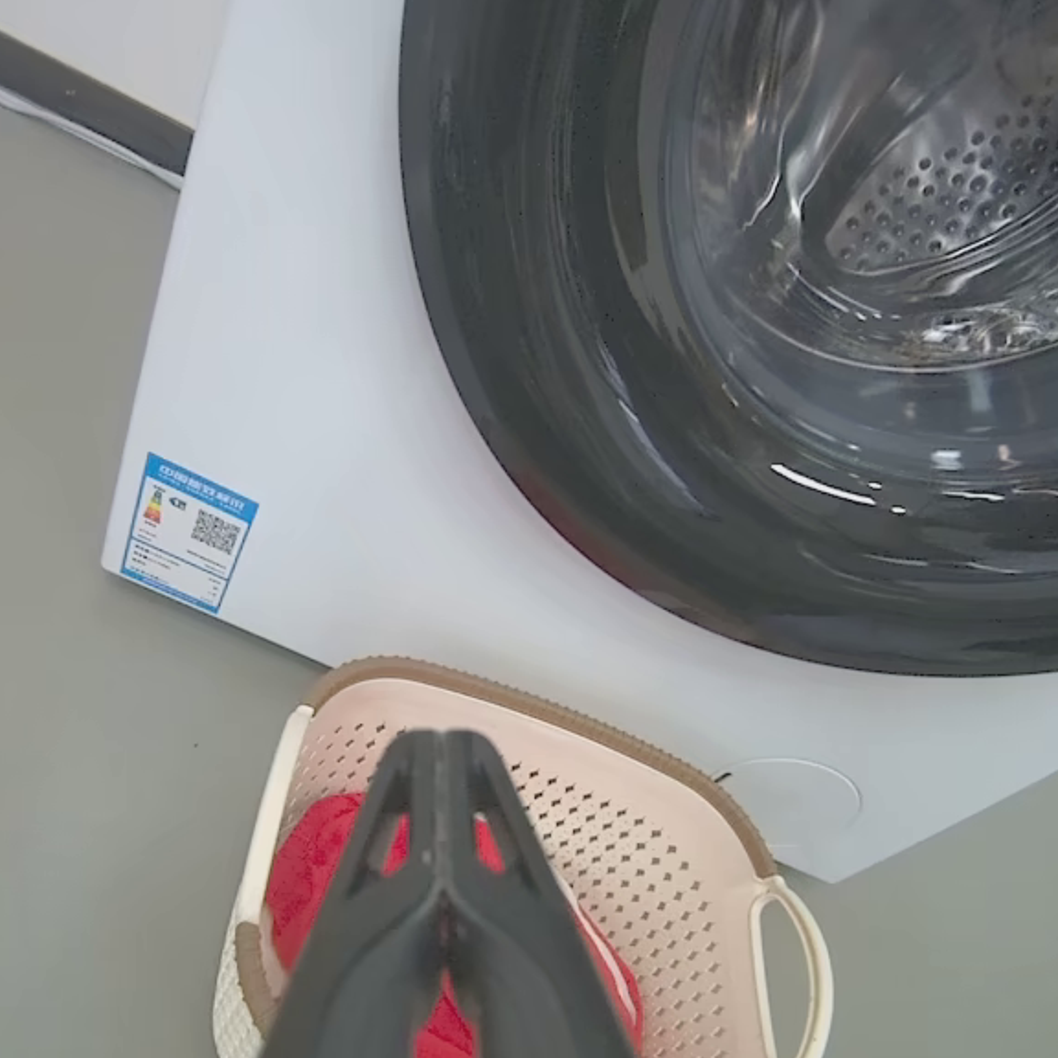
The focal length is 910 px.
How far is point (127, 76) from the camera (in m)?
0.869
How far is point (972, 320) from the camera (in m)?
0.402
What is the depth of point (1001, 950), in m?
0.746
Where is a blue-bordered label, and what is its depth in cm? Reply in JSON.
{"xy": [191, 515], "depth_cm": 56.0}
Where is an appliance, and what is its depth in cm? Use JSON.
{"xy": [820, 371], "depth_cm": 42.1}
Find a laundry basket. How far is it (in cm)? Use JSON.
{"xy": [649, 836], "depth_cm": 55.4}
